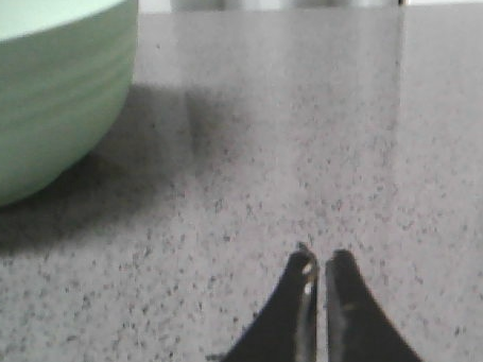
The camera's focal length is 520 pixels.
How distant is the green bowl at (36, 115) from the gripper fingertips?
6.3 inches
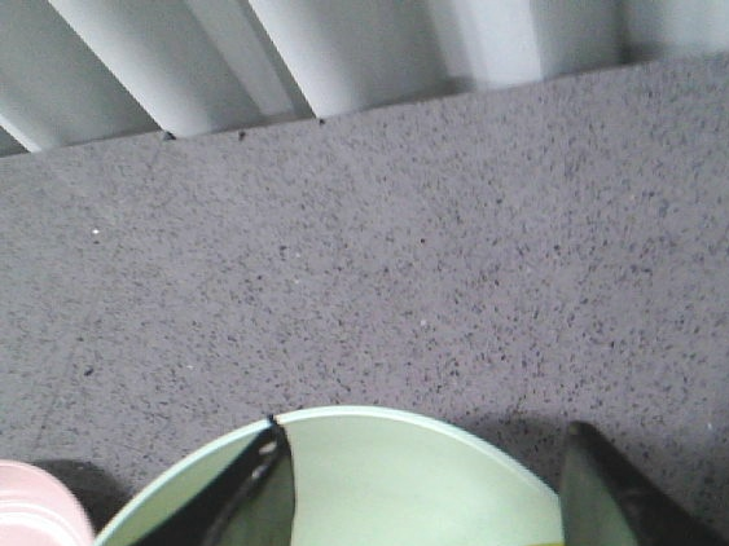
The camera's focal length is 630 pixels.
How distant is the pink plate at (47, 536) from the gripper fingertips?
11.2 inches
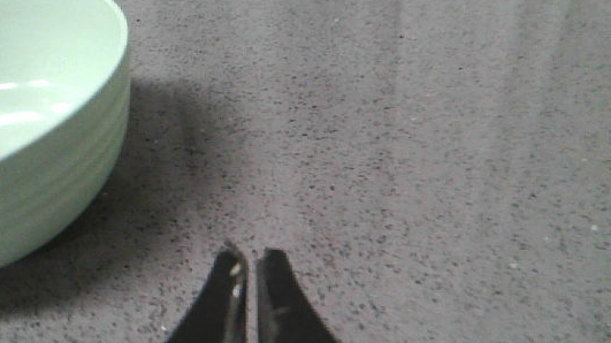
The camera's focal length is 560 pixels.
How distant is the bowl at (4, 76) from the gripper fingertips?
11.7 inches
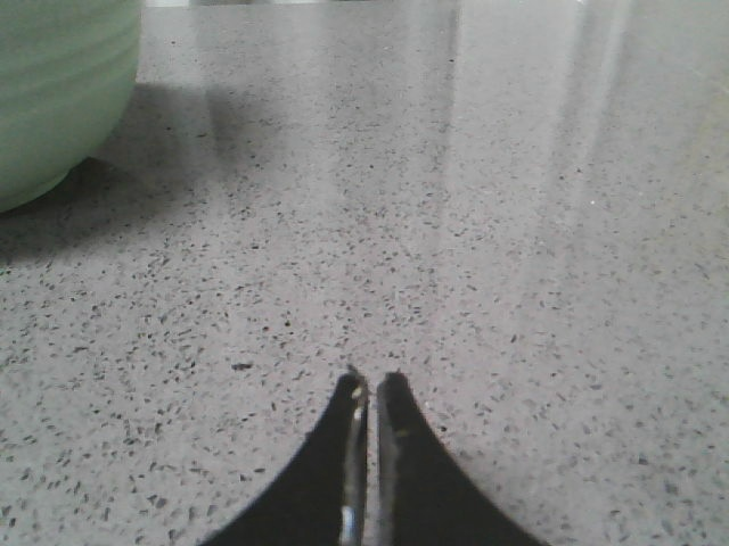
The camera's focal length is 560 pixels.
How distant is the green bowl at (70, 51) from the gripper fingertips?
6.8 inches
